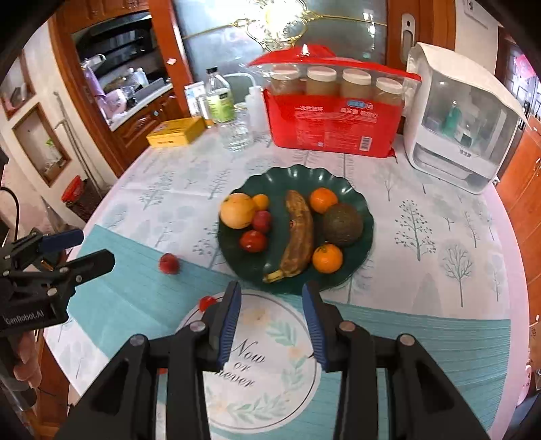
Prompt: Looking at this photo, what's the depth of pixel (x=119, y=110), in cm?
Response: About 93.6 centimetres.

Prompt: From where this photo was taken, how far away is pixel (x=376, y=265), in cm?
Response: About 27.6 centimetres.

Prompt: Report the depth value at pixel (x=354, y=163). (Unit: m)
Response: Roughly 0.405 metres from the viewpoint.

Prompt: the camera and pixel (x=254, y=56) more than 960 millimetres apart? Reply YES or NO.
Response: NO

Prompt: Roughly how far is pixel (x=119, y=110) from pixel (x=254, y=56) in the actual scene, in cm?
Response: roughly 115.4 centimetres

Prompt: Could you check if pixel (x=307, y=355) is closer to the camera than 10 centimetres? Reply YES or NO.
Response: NO

